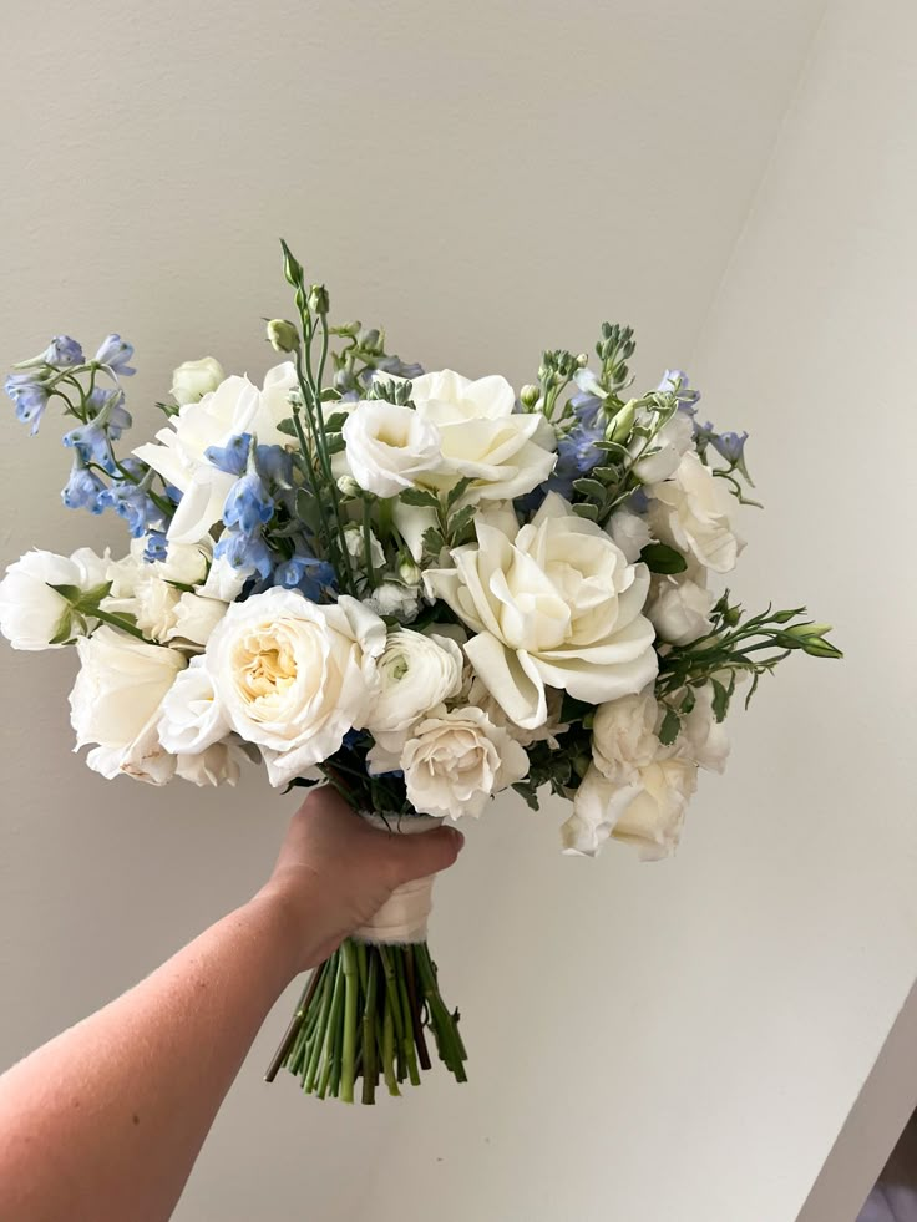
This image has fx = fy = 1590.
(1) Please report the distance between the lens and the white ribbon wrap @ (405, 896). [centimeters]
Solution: The white ribbon wrap @ (405, 896) sits about 92.3 centimetres away.
